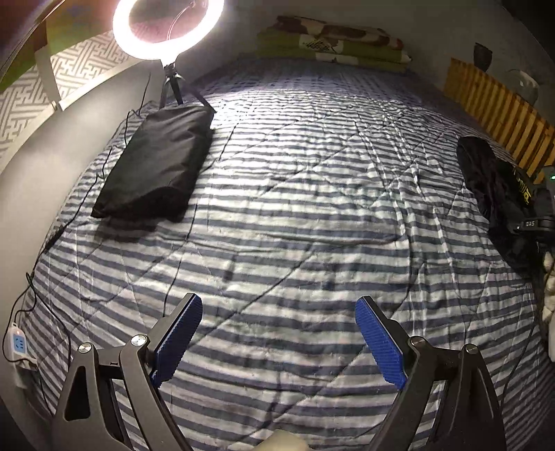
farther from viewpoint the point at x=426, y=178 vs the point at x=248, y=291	point at x=426, y=178
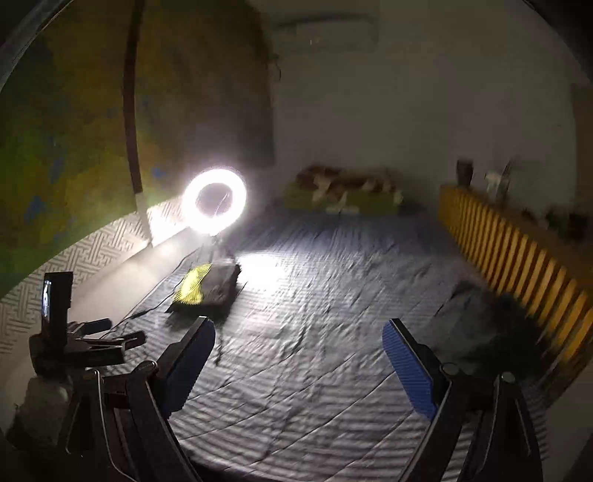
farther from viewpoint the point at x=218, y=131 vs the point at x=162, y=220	point at x=218, y=131
